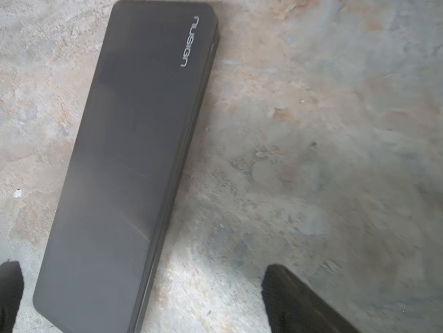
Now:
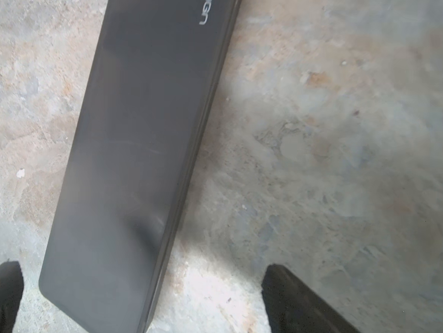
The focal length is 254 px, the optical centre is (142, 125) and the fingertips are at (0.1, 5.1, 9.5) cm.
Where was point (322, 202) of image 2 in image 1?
[288, 221]
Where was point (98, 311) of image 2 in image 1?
[89, 324]
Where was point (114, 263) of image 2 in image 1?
[105, 277]
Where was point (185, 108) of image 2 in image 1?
[168, 137]
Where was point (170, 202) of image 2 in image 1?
[157, 217]
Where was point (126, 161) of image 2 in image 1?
[116, 183]
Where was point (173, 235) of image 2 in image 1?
[158, 251]
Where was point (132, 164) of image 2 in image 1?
[122, 186]
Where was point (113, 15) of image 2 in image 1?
[107, 54]
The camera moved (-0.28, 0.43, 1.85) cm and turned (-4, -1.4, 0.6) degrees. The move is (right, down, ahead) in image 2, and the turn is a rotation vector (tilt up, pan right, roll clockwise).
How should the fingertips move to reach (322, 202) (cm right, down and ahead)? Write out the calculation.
In image 1: (288, 221)
Lens distortion: small
With the camera's turn undone = (288, 221) rotated by (4, 1.4, -0.6) degrees = (294, 201)
Disparity in x = 294 - 322 = -28 px
Pixels from centre = 294 - 142 = 152 px
Depth = (focal length * move right - pixels from centre * move ahead) / disparity = (254 * (-0.28) - 152 * 1.85) / (-28) = (-71.12 - 281.2) / (-28) = -352.32 / (-28) = 12.6 cm
Right of the camera ≈ 9.0 cm
Down from the camera ≈ 3.5 cm
From the fingertips = (right, down, depth) - fingertips = (9.0, 3.5, 12.6) - (0.1, 5.1, 9.5) = (8.9, -1.6, 3.1) cm
Between the fingers? no
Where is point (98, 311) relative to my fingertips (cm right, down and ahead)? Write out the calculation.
In image 1: (89, 324)
Lens distortion: small
With the camera's turn undone = (89, 324) rotated by (4, 1.4, -0.6) degrees = (100, 296)
Disparity in y = 296 - 311 = -15 px
Pixels from centre = 296 - 125 = 171 px
Depth = (focal length * move down - pixels from centre * move ahead) / disparity = (254 * 0.43 - 171 * 1.85) / (-15) = (109.22 - 316.35) / (-15) = -207.13 / (-15) = 13.8 cm
Right of the camera ≈ -2.4 cm
Down from the camera ≈ 9.4 cm
From the fingertips = (right, down, depth) - fingertips = (-2.4, 9.4, 13.8) - (0.1, 5.1, 9.5) = (-2.5, 4.3, 4.3) cm
Between the fingers? no
